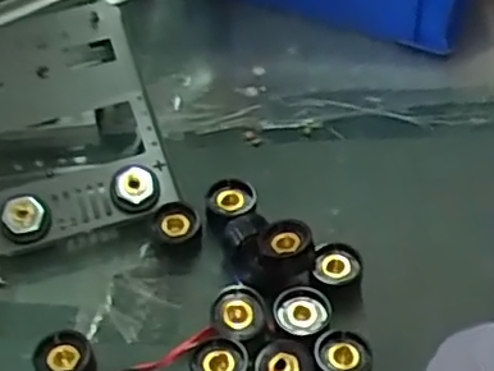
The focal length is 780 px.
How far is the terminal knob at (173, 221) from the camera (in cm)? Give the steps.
Opposite edges: (152, 223), (200, 223)
True size: about 3.7 cm
Size in pixels = 200 - 152 = 48 px
Depth = focal length * true size / size in pixels = 780 * 3.7 / 48 = 60.1 cm
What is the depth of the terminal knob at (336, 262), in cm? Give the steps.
Opposite edges: (313, 265), (362, 265)
True size: about 3.6 cm
Size in pixels = 362 - 313 = 49 px
Depth = focal length * true size / size in pixels = 780 * 3.6 / 49 = 57.3 cm
